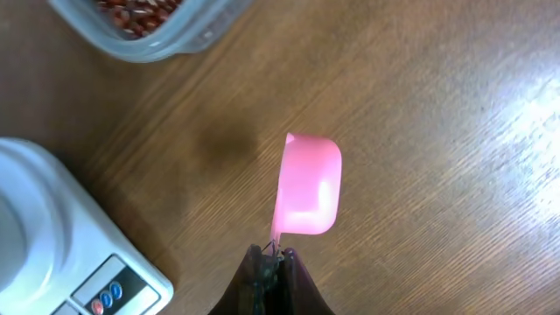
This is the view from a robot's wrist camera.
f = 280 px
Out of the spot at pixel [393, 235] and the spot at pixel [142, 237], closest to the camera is the spot at pixel [393, 235].
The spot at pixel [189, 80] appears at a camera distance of 22.5 centimetres.
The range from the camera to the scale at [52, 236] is 22.7 centimetres.
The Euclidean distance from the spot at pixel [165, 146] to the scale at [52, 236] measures 11.5 centimetres.
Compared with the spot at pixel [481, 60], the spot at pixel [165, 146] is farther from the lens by 5.2 centimetres.
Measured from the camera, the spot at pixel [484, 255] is 19.9 centimetres away.
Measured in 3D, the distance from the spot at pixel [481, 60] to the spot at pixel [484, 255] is 13.5 centimetres.
